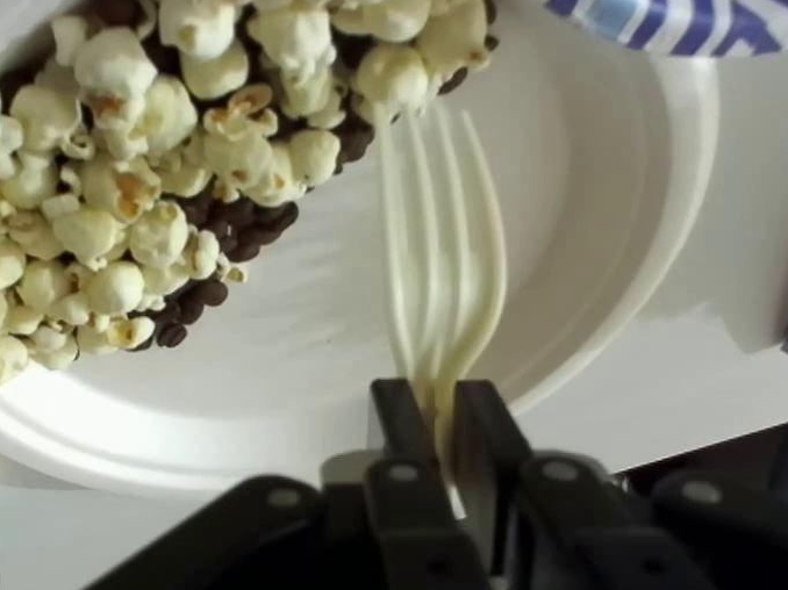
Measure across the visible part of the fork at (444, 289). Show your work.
Physical size ≈ 2.4 cm
Opposite edges: (388, 293), (504, 286)
Apparent size = √((504 - 388)² + (293 - 286)²) = 116 px
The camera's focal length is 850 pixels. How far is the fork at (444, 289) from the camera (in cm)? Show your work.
Depth = focal length · physical size / apparent size = 850 · 2.4 / 116 = 17.6 cm
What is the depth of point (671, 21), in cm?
16.3
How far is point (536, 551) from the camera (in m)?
0.121
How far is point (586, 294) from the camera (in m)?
0.257
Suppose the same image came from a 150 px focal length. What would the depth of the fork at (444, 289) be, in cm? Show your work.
Depth = focal length · physical size / apparent size = 150 · 2.4 / 116 = 3.1 cm
